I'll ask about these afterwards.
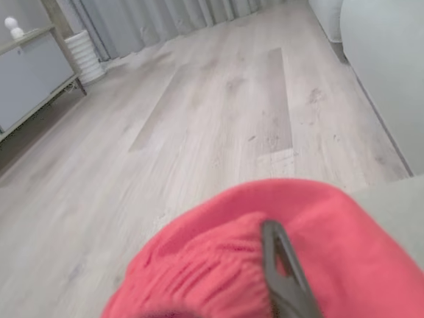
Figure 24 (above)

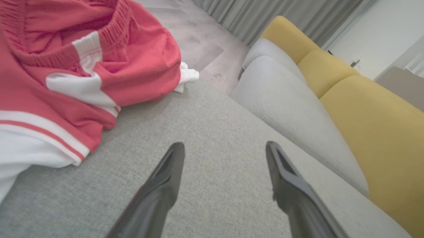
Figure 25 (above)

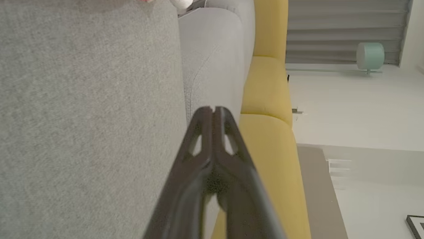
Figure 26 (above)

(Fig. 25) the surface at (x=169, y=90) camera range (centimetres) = 26
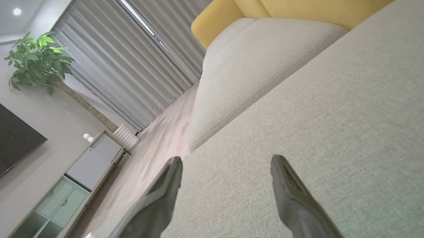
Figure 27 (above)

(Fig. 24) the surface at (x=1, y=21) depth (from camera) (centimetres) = 271
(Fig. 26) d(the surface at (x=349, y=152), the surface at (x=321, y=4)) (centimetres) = 207
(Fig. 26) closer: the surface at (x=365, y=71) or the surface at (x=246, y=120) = surface at (x=246, y=120)
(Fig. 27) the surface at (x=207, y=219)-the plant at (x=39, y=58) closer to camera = surface at (x=207, y=219)
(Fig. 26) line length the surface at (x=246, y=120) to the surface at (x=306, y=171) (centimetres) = 49
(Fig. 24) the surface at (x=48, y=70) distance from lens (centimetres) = 247
